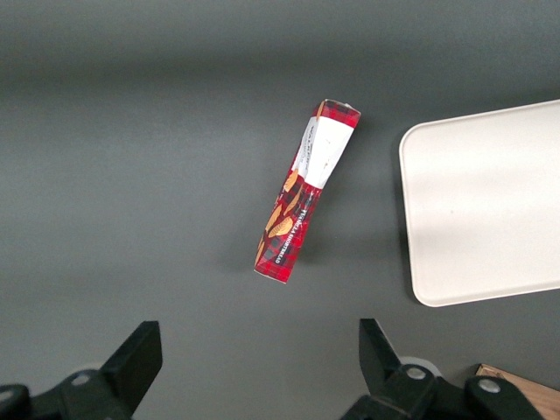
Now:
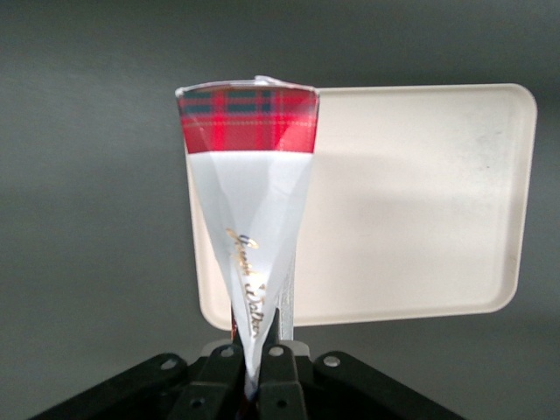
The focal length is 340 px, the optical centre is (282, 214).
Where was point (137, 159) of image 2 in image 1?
[359, 181]
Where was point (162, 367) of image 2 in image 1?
on the gripper
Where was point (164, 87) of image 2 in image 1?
[378, 124]
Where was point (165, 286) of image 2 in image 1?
[381, 277]
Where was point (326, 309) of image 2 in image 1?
[511, 283]
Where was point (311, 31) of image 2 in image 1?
[492, 64]
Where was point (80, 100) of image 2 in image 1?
hidden
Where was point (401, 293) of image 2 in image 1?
out of view
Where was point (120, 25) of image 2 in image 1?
[345, 83]
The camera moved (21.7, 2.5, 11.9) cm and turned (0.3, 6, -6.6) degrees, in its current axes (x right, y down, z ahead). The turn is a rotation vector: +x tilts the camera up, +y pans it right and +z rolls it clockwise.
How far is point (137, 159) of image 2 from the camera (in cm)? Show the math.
Match in image 1: (359, 181)
Lens distortion: small
Corrected for the turn = (359, 181) rotated by (-0.3, -6, 6.6) degrees = (325, 190)
Parallax in x = 325 - 137 = 188 px
Pixels from centre = 325 - 282 = 43 px
Depth = (focal length * move right - pixels from centre * move ahead) / parallax = (340 * 21.7 - 43 * 11.9) / 188 = (7378 - 511.7) / 188 = 6866.3 / 188 = 36.5 cm
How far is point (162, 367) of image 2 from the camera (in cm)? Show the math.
Match in image 1: it moves with the camera, so can't triangulate
Estimated depth ~ 10.7 cm
